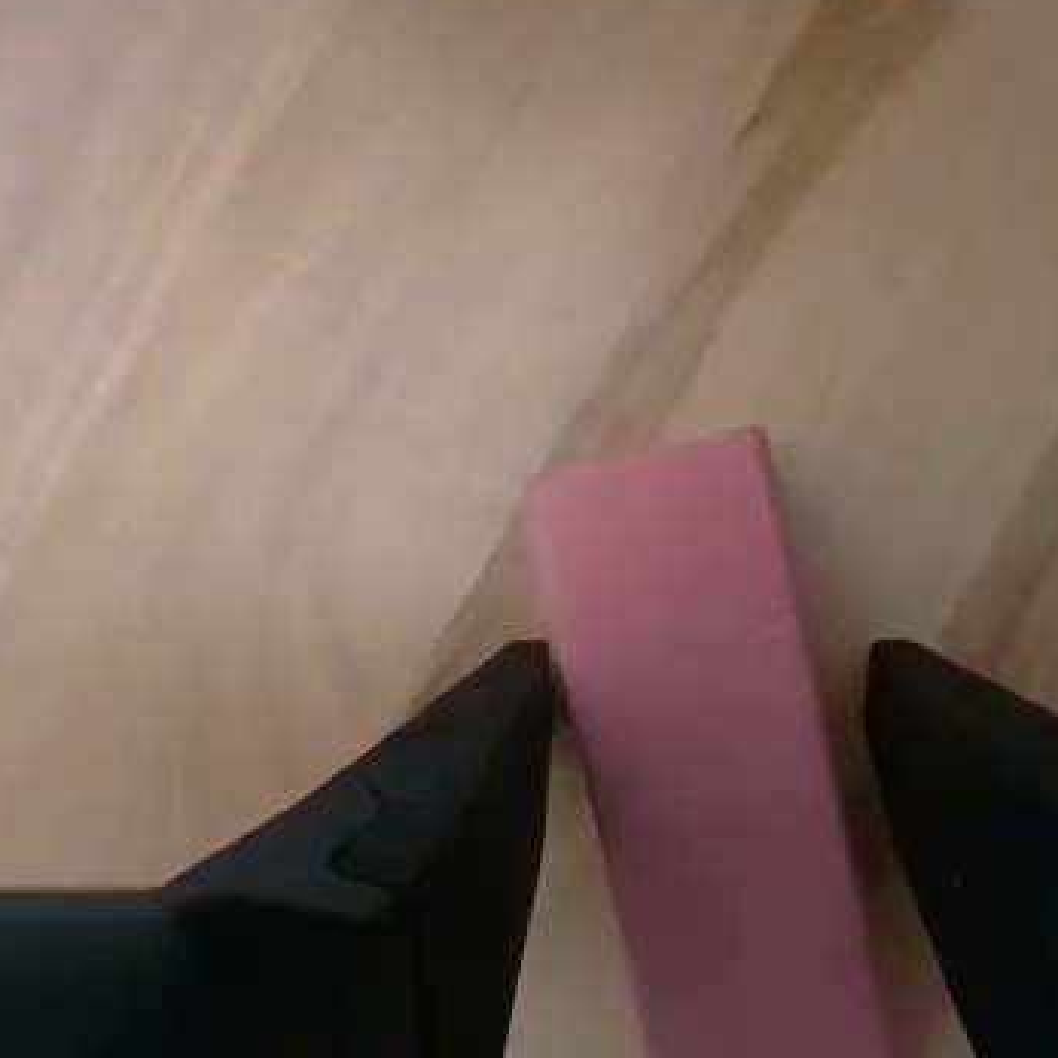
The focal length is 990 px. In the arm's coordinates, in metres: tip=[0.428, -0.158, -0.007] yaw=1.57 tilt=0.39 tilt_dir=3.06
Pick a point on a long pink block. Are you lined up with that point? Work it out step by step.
Long pink block: at (657, 538)
Where the gripper would land: (699, 691)
Offset right in the image ≈ -0.006 m
Offset up in the image ≈ 0.017 m
Image right, in the arm's axes = (cos(yaw), sin(yaw)) = (cos(1.57), sin(1.57)) = (0.001, 1.000)
Image up, in the arm's axes = (-sin(yaw), cos(yaw)) = (-1.000, 0.001)
Move = offset right × image right + offset up × image up = -0.006 × (0.001, 1.000) + 0.017 × (-1.000, 0.001) = (-0.017, -0.006) m
Goal = tip + move = (0.428, -0.158) + (-0.017, -0.006) = (0.411, -0.164) m
Distance to move = √((-0.017)² + (-0.006)²) = 0.018 m
Lined up (within 0.02 m)? 0.018 < 0.02, so yes
